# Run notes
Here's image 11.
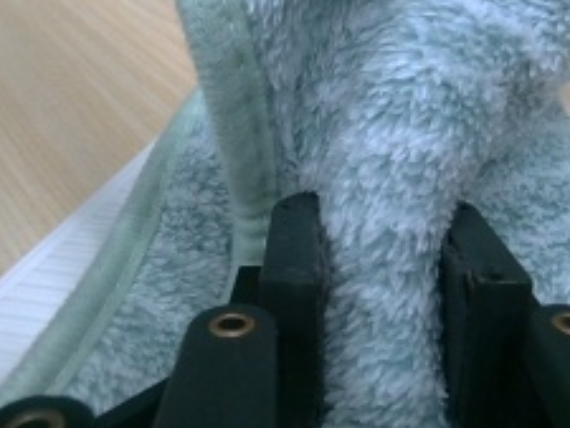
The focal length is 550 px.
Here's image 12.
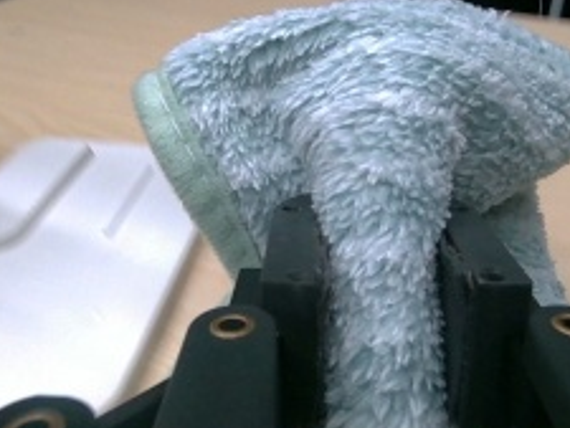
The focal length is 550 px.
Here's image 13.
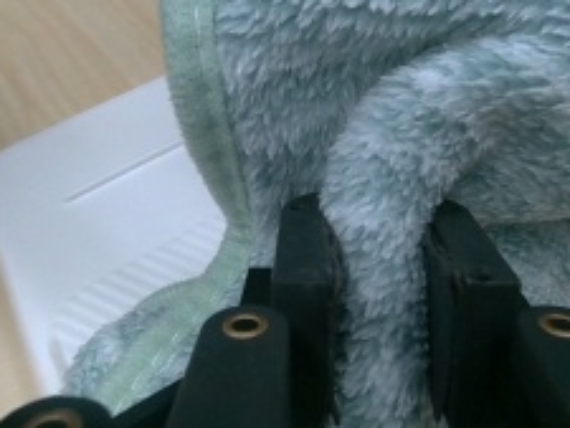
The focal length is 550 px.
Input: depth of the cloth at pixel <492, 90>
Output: 8.1 centimetres.
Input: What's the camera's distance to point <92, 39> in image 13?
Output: 25.1 centimetres.
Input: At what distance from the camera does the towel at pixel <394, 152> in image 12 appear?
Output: 8.8 centimetres.
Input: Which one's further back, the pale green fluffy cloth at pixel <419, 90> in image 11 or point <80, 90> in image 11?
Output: Point <80, 90> in image 11.
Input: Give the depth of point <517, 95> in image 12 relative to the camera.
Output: 9.6 centimetres.
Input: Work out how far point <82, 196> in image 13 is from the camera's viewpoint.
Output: 19.7 centimetres.
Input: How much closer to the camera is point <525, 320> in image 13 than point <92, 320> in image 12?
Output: 15.6 centimetres.
